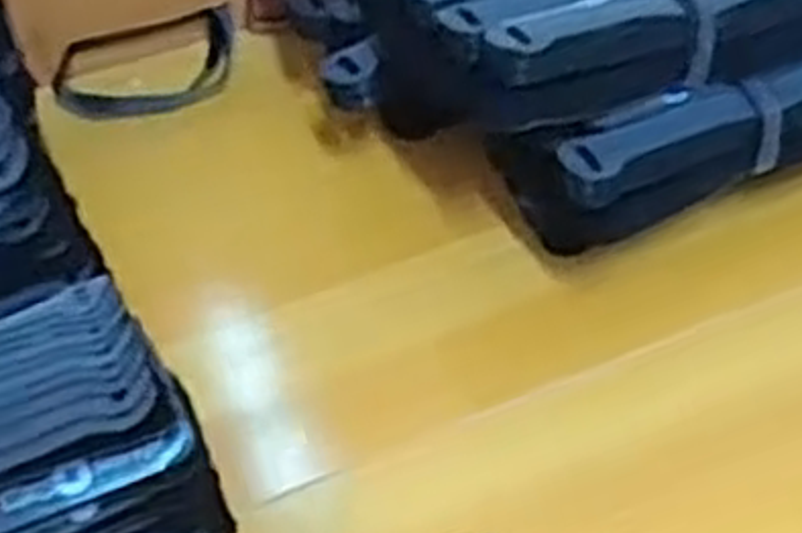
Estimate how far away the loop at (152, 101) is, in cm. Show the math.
Edge pixels: (52, 94), (234, 48)
Real span ≈ 9.8 cm
Apparent span = √((234 - 52)² + (94 - 48)²) = 188 px
Focal length ≈ 1300 px
Distance from the camera = focal length · real span / apparent span = 1300 · 9.8 / 188 = 67.8 cm
